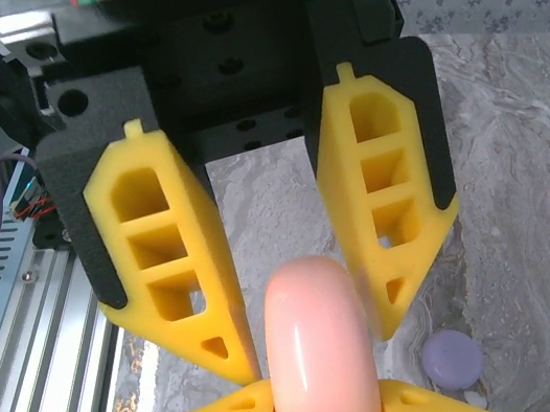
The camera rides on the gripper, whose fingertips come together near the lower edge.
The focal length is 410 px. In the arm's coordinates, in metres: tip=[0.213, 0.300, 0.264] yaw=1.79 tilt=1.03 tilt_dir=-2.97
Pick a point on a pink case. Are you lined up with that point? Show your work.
Pink case: at (323, 383)
Going straight down, the gripper lands at: (330, 400)
Gap right in the image ≈ -0.004 m
Gap up in the image ≈ -0.002 m
Image right, in the arm's axes = (cos(yaw), sin(yaw)) = (cos(1.79), sin(1.79)) = (-0.217, 0.976)
Image up, in the arm's axes = (-sin(yaw), cos(yaw)) = (-0.976, -0.217)
Move = gap right · image right + gap up · image up = -0.004 · (-0.217, 0.976) + (-0.002) · (-0.976, -0.217) = (0.003, -0.003) m
Target = tip + move = (0.213, 0.300) + (0.003, -0.003) = (0.216, 0.297) m
Length of the move = √(0.003² + (-0.003)²) = 0.004 m
Lined up (within 0.02 m)? 0.004 < 0.02, so yes
